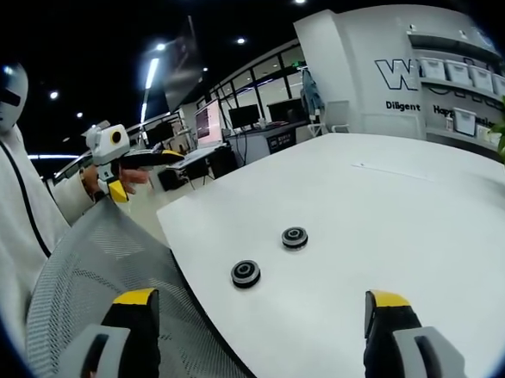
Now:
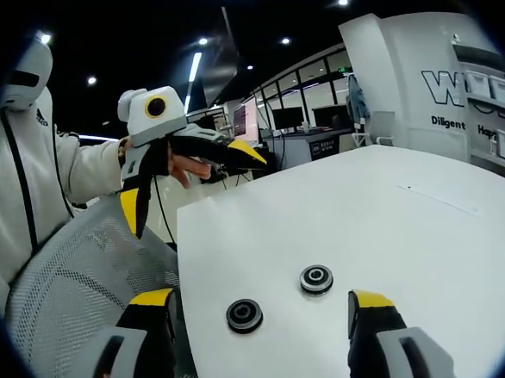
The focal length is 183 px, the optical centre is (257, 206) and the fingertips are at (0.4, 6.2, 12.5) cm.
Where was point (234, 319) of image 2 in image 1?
[238, 276]
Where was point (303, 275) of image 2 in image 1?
[284, 235]
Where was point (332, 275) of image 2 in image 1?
[306, 233]
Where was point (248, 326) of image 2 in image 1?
[250, 280]
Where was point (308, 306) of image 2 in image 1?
[290, 258]
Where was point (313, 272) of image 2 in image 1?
[291, 232]
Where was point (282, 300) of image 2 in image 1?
[269, 255]
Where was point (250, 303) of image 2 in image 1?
[249, 262]
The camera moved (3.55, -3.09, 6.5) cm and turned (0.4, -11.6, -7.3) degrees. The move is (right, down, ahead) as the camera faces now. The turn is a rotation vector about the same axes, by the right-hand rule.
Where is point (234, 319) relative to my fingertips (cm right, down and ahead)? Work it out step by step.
Same point in image 1: (238, 276)
Lens distortion: too large to triangulate
Estimated depth ≈ 17.6 cm
Right of the camera ≈ -2.6 cm
Down from the camera ≈ 12.7 cm
From the fingertips = (right, down, depth) − fingertips = (-2.6, 12.7, 17.6) − (0.4, 6.2, 12.5) = (-3.0, 6.5, 5.1) cm
Is that point where the fingertips would close? no
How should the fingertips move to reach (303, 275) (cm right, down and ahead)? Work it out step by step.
Same point in image 1: (284, 235)
Lens distortion: too large to triangulate
Estimated depth ≈ 21.5 cm
Right of the camera ≈ 5.9 cm
Down from the camera ≈ 8.8 cm
From the fingertips = (right, down, depth) − fingertips = (5.9, 8.8, 21.5) − (0.4, 6.2, 12.5) = (5.5, 2.6, 9.0) cm
Is that point where the fingertips would close? no
